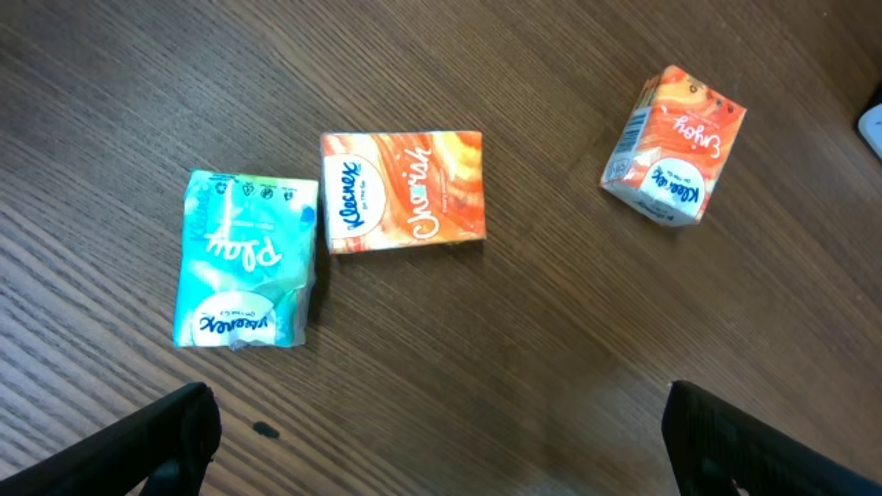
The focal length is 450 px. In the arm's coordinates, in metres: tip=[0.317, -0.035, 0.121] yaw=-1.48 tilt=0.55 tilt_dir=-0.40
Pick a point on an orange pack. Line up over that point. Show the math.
Orange pack: at (403, 177)
Going straight down, the gripper lands at: (366, 321)
Gap right in the picture: about 0.012 m
Gap up in the picture: about 0.067 m
Picture right, in the arm's axes = (cos(yaw), sin(yaw)) = (cos(-1.48), sin(-1.48)) = (0.091, -0.996)
Picture up, in the arm's axes = (-sin(yaw), cos(yaw)) = (0.996, 0.091)
Move = gap right * picture right + gap up * picture up = 0.012 * (0.091, -0.996) + 0.067 * (0.996, 0.091) = (0.068, -0.006) m
Target = tip + move = (0.317, -0.035) + (0.068, -0.006) = (0.385, -0.041) m
Length of the move = sqrt(0.068^2 + (-0.006)^2) = 0.068 m
Lined up already (within 0.02 m)? 0.068 >= 0.02, so no
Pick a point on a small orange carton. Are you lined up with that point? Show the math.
Small orange carton: at (669, 157)
Going straight down, the gripper lands at: (366, 321)
Gap right in the picture: about 0.153 m
Gap up in the picture: about 0.085 m
Picture right, in the arm's axes = (cos(yaw), sin(yaw)) = (cos(-1.48), sin(-1.48)) = (0.091, -0.996)
Picture up, in the arm's axes = (-sin(yaw), cos(yaw)) = (0.996, 0.091)
Move = gap right * picture right + gap up * picture up = 0.153 * (0.091, -0.996) + 0.085 * (0.996, 0.091) = (0.099, -0.145) m
Target = tip + move = (0.317, -0.035) + (0.099, -0.145) = (0.416, -0.180) m
Length of the move = sqrt(0.099^2 + (-0.145)^2) = 0.176 m
Lined up (within 0.02 m)? 0.176 >= 0.02, so no
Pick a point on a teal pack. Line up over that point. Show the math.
Teal pack: at (250, 212)
Going straight down, the gripper lands at: (366, 321)
Gap right in the picture: about -0.050 m
Gap up in the picture: about 0.049 m
Picture right, in the arm's axes = (cos(yaw), sin(yaw)) = (cos(-1.48), sin(-1.48)) = (0.091, -0.996)
Picture up, in the arm's axes = (-sin(yaw), cos(yaw)) = (0.996, 0.091)
Move = gap right * picture right + gap up * picture up = -0.050 * (0.091, -0.996) + 0.049 * (0.996, 0.091) = (0.044, 0.054) m
Target = tip + move = (0.317, -0.035) + (0.044, 0.054) = (0.361, 0.019) m
Length of the move = sqrt(0.044^2 + 0.054^2) = 0.070 m
Lined up already (within 0.02 m)? 0.070 >= 0.02, so no
